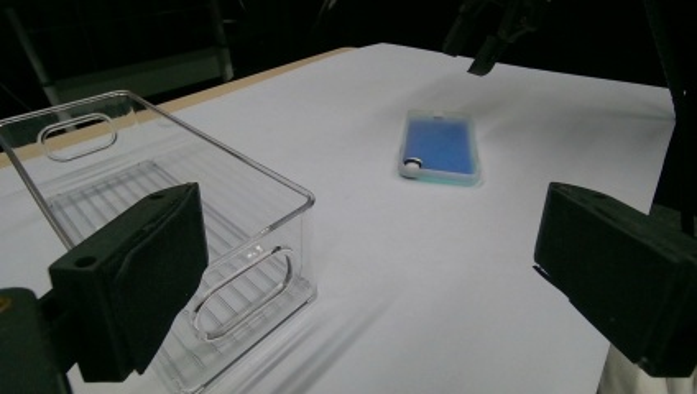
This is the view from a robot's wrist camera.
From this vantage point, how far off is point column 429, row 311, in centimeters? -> ~21.5 cm
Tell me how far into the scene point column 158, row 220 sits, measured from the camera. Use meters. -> ~0.074 m
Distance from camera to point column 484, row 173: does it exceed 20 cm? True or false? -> true
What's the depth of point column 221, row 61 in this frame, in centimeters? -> ~176.4 cm
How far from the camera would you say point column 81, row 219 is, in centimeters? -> ~28.8 cm
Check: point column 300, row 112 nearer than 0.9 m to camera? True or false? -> true
